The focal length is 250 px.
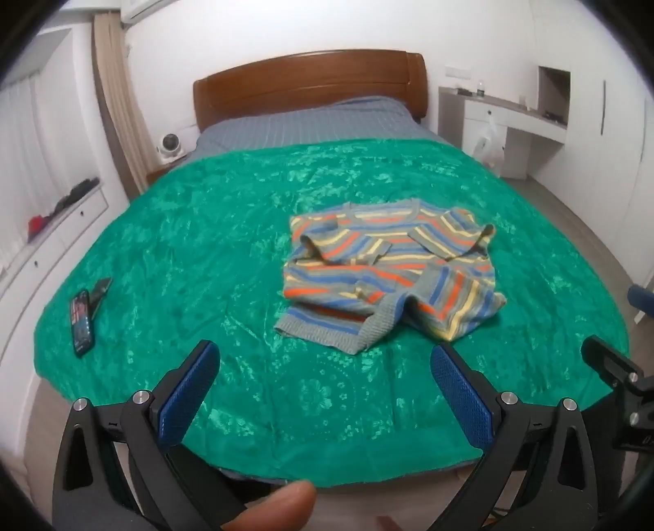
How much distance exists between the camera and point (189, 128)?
1.769m

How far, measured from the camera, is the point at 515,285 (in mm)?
359

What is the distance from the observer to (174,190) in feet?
2.822

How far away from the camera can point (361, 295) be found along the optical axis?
364 millimetres

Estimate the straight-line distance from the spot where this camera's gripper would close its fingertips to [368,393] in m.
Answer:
0.188

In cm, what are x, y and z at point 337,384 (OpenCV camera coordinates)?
(1.6, 13.7, 28.6)

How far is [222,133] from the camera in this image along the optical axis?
144.3cm

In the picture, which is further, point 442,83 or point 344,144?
point 442,83

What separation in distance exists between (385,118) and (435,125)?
30.55 inches

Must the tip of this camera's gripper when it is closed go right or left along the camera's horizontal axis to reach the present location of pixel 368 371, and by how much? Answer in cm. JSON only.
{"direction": "right", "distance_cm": 5.5}

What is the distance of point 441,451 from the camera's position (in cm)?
22.0

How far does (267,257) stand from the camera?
46.8cm

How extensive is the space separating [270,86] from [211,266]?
68.32 inches

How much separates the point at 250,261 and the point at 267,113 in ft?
5.244

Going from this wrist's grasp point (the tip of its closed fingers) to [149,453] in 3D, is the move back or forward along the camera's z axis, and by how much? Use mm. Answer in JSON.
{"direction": "back", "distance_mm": 88}

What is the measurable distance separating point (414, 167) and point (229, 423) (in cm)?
85.7

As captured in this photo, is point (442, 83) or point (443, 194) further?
point (442, 83)

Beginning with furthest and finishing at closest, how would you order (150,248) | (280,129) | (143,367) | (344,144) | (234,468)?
(280,129) > (344,144) > (150,248) > (143,367) > (234,468)

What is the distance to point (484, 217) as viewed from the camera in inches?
20.40

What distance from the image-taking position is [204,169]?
102.4 centimetres

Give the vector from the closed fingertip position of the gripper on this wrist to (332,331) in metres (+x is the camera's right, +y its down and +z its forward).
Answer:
(0.011, 0.046, 0.204)

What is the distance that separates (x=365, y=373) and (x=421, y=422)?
0.310 feet

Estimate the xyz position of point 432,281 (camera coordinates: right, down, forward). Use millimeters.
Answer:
(162, 15, 355)

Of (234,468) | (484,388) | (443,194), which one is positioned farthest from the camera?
(443,194)

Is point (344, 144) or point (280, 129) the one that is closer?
point (344, 144)

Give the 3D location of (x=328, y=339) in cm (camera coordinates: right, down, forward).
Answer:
(0.6, 8.9, 32.5)

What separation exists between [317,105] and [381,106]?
0.482m
